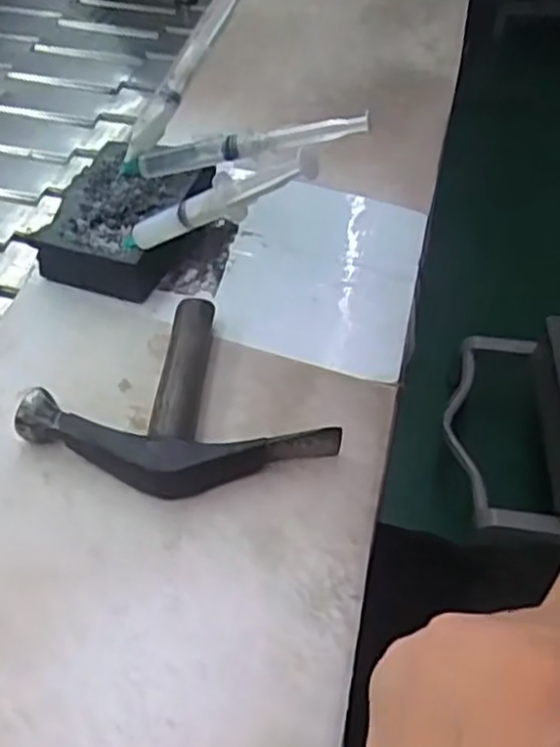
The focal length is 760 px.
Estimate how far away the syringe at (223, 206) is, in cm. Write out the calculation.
Opposite edges: (132, 229), (318, 168)
Real span ~ 11.1 cm
Span in pixels = sqrt((318 - 132)**2 + (229 - 168)**2) = 196 px
Distance = focal length * real span / span in pixels = 760 * 11.1 / 196 = 43.0 cm
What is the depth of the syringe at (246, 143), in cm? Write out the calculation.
Opposite edges: (123, 170), (369, 120)
Real span ~ 16.4 cm
Span in pixels = sqrt((369 - 123)**2 + (170 - 120)**2) = 251 px
Distance = focal length * real span / span in pixels = 760 * 16.4 / 251 = 49.7 cm
